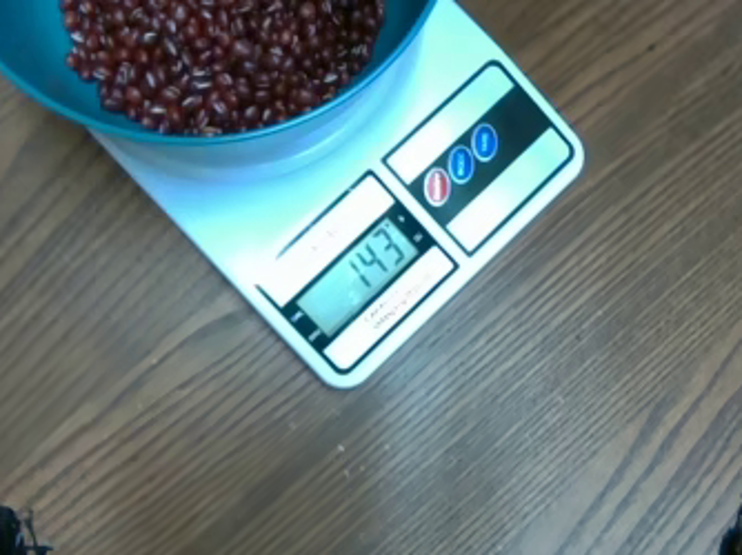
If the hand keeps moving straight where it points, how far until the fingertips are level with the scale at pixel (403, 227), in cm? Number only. 21.3
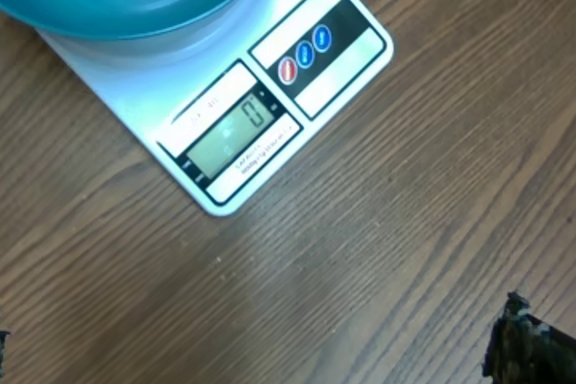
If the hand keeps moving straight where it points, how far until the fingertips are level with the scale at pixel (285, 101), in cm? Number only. 21.5
